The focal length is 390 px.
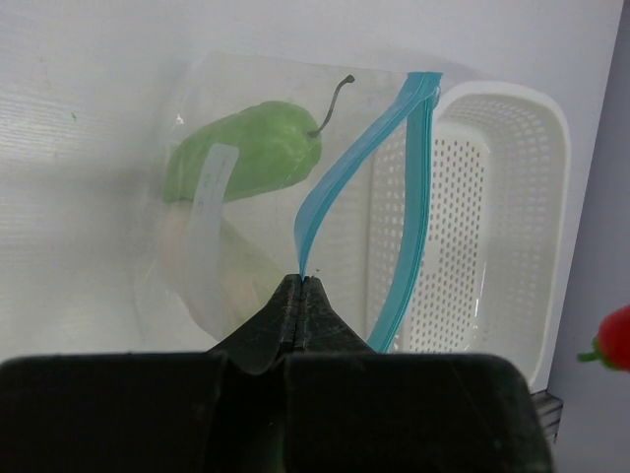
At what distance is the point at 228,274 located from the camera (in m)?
0.33

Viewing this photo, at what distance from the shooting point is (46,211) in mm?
251

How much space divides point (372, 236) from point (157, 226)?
19.9 centimetres

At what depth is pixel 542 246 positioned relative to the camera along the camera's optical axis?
1.475ft

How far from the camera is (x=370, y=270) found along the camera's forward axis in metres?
0.39

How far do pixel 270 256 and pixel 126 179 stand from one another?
13.6 centimetres

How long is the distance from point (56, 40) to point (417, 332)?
430mm

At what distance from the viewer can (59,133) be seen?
0.812 ft

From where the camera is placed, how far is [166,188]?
0.29 m

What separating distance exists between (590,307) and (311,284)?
710 mm

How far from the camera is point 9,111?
0.23m

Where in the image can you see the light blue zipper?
(410, 188)

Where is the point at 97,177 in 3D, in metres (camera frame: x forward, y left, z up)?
(0.263, 0.152, 0.044)

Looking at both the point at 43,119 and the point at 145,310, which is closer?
the point at 43,119

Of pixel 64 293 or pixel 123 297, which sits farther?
pixel 123 297

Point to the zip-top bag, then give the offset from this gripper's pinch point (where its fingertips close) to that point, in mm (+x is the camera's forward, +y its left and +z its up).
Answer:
[267,89], offset (166, 36, 142)

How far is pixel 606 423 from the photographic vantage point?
2.111ft

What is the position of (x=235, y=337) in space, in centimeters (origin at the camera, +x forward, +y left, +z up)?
(8.7, 1.9, -2.2)

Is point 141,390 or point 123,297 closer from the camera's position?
point 141,390
